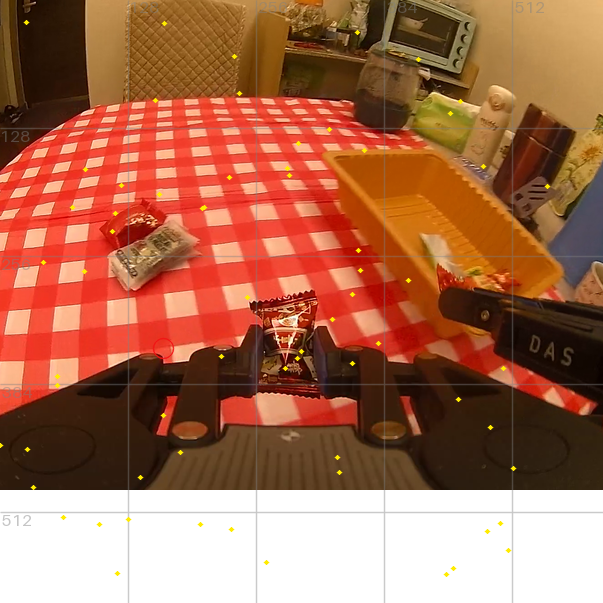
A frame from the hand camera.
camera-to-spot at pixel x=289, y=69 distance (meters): 1.356
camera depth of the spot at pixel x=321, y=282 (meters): 0.331
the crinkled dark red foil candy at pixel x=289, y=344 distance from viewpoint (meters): 0.140
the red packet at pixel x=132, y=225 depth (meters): 0.304
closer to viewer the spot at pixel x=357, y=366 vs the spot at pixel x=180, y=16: spot at pixel x=357, y=366
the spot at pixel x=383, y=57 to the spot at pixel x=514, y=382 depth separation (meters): 0.304
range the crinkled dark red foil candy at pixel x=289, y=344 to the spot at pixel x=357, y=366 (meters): 0.048
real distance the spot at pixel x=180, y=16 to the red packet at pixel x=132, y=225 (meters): 1.017
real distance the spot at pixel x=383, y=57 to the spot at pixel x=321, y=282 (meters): 0.492
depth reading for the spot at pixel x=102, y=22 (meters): 0.962
